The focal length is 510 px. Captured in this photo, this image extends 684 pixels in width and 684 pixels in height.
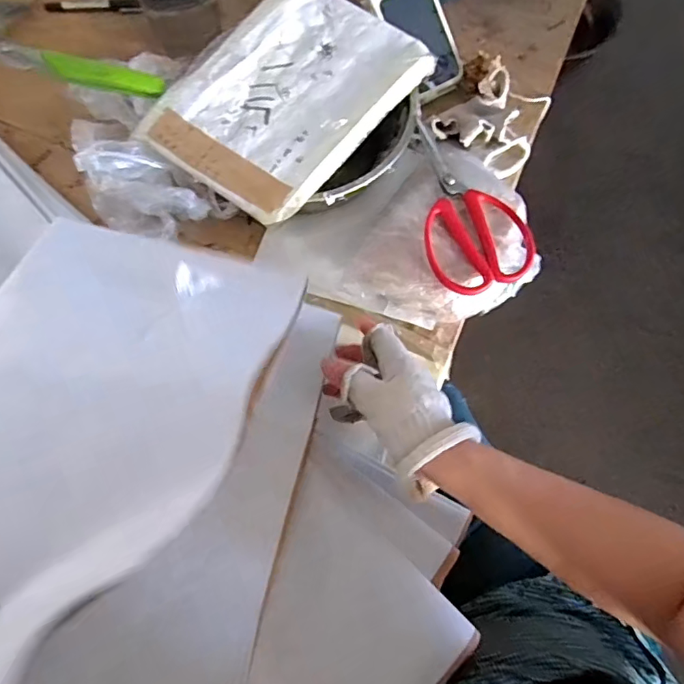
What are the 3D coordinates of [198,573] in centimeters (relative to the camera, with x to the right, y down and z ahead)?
(-10.7, 17.4, 37.8)

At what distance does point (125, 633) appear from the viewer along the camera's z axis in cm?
34.5

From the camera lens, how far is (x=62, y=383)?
1.195ft

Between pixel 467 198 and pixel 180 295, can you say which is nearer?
pixel 180 295

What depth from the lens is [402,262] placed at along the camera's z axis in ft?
1.50

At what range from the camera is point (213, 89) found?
0.49 metres

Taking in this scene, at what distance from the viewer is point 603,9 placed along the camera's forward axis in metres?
1.27

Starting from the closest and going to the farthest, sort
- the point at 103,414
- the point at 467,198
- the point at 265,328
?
the point at 103,414
the point at 265,328
the point at 467,198

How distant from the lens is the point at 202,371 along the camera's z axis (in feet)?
1.25

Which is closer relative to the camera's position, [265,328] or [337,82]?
[265,328]

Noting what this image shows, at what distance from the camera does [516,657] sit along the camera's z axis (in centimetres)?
38.7

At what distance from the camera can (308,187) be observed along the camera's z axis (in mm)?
458

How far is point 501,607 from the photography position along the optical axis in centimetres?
44.6

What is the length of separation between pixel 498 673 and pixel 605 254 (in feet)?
3.89

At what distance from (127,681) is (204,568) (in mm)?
82

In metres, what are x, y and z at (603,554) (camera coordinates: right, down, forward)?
(0.175, 0.143, 0.326)

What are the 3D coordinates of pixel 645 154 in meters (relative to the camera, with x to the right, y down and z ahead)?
(0.740, -0.453, 1.243)

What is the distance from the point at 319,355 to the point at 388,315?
0.329 ft

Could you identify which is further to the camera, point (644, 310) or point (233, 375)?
point (644, 310)

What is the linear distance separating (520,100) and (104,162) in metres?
0.43

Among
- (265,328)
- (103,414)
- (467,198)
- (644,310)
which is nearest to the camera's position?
(103,414)

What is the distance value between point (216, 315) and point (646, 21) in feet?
4.25

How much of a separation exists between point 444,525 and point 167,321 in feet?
0.91
